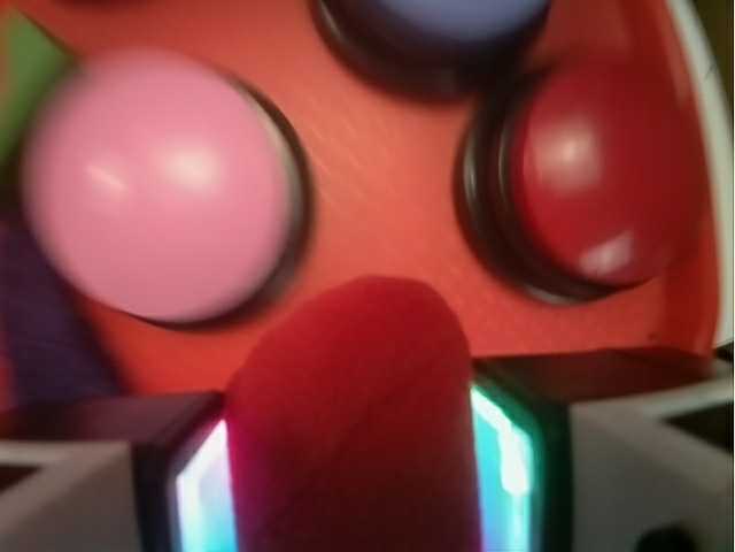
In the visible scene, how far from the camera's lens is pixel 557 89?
10.3 cm

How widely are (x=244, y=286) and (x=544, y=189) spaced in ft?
0.291

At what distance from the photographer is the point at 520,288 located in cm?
13.2

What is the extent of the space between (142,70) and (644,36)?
181mm

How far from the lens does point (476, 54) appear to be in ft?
0.361

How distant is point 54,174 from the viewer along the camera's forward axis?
9.5 centimetres

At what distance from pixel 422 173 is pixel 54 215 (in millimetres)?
111

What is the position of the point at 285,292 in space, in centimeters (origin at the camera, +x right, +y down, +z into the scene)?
(-2.2, 0.4, 13.0)

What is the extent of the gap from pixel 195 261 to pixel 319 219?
46mm

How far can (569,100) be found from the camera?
0.337ft

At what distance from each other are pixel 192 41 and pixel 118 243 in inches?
3.01

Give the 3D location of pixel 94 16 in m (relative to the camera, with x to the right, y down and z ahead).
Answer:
(-0.089, -0.093, 0.121)

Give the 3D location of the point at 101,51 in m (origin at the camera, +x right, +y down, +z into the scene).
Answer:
(-0.086, -0.080, 0.122)

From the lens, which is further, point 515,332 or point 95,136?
point 515,332

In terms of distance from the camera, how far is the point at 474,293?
0.134 meters

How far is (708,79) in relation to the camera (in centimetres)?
13.9

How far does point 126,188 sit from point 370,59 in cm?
8.5

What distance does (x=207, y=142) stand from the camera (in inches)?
3.78

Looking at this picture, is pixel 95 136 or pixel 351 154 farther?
pixel 351 154

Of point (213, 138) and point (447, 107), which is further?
point (447, 107)

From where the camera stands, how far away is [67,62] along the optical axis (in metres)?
0.107
